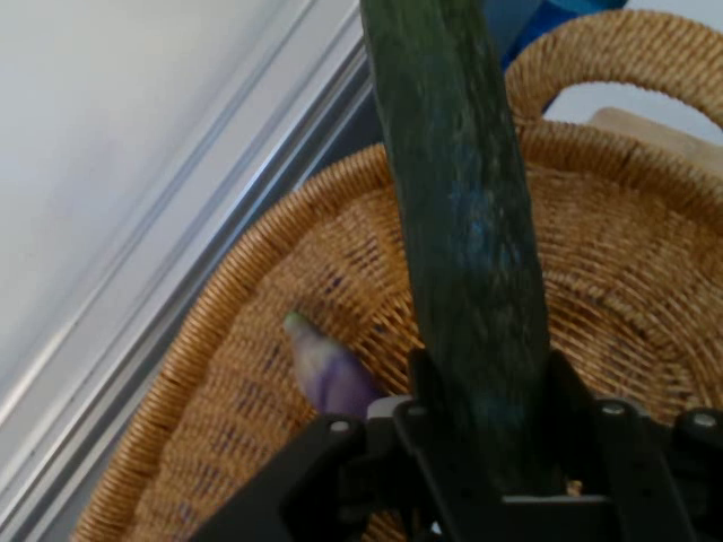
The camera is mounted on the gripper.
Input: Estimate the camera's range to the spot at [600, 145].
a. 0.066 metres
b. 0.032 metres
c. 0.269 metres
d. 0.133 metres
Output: c.
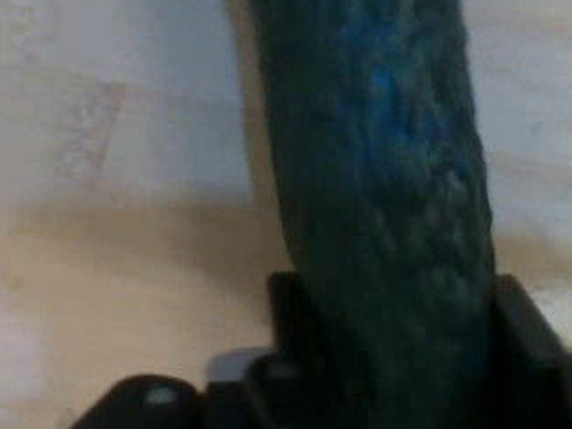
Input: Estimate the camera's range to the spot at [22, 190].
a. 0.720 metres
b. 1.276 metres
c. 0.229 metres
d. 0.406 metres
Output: c.
